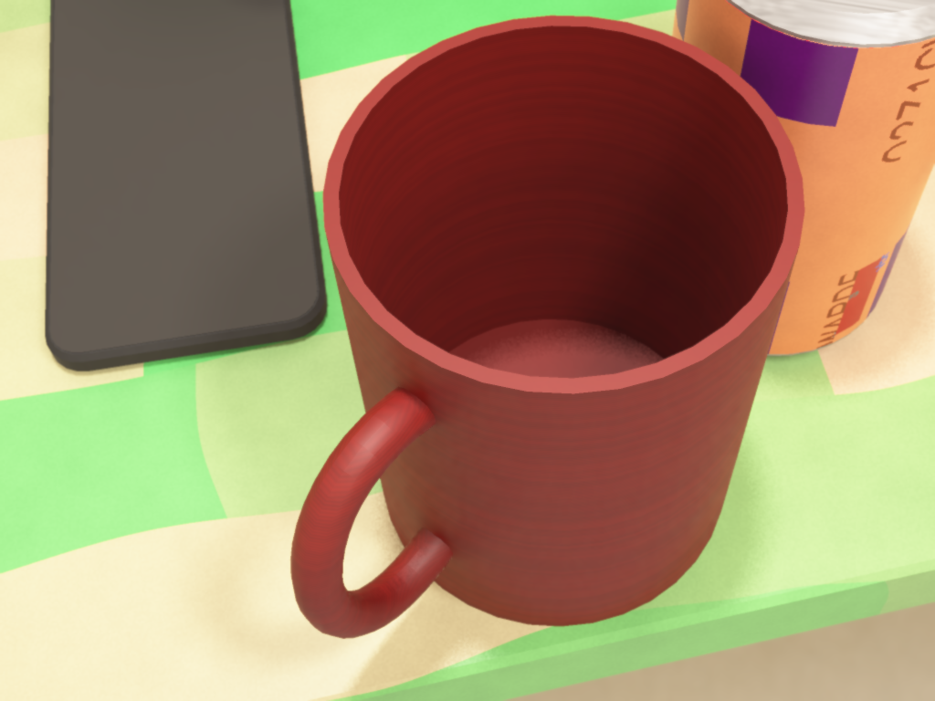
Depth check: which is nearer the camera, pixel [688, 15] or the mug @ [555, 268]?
pixel [688, 15]
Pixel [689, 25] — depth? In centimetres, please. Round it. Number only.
28
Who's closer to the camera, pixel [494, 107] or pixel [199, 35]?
pixel [494, 107]
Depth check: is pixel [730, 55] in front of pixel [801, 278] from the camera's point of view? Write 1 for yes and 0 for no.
1
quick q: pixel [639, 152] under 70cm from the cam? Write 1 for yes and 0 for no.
1
